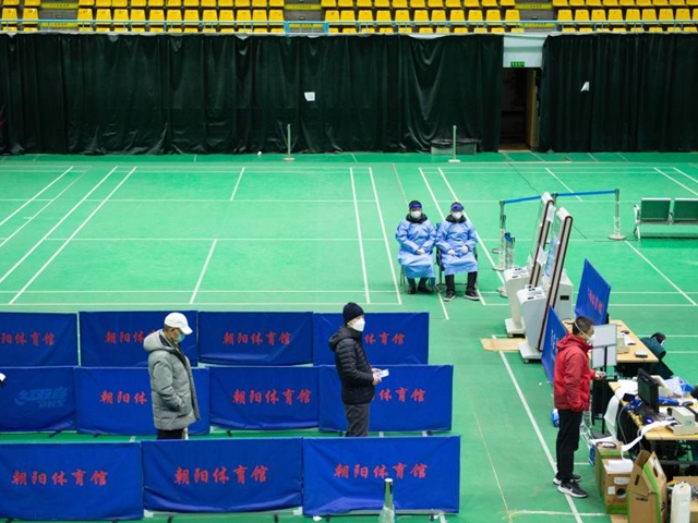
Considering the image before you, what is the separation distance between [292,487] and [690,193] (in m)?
19.9

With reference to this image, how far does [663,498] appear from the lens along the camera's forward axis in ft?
33.5

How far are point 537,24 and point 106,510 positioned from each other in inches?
1114

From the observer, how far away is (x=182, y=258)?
21.4 meters

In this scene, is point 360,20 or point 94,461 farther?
point 360,20

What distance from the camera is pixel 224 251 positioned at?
22035 mm

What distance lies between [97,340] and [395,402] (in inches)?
168

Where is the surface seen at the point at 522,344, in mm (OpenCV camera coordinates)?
(2521, 1209, 16028)

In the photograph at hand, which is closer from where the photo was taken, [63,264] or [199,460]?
[199,460]

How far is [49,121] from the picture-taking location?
33736mm

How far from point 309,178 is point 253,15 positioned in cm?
885

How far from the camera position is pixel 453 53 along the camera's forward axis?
111 feet

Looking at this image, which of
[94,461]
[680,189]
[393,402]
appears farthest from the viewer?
[680,189]

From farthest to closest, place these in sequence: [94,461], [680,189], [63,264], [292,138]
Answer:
[292,138] > [680,189] > [63,264] > [94,461]

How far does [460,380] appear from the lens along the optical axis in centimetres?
1487

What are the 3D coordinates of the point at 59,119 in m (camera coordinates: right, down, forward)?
(-8.85, -4.35, 33.74)

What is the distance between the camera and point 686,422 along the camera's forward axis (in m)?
10.7

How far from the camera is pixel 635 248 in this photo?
876 inches

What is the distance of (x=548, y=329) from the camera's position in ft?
48.8

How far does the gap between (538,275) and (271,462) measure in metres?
6.71

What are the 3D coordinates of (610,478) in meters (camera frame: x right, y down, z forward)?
(2.58, 2.15, 10.92)

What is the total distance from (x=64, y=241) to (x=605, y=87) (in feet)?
61.2

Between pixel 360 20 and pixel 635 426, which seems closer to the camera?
pixel 635 426
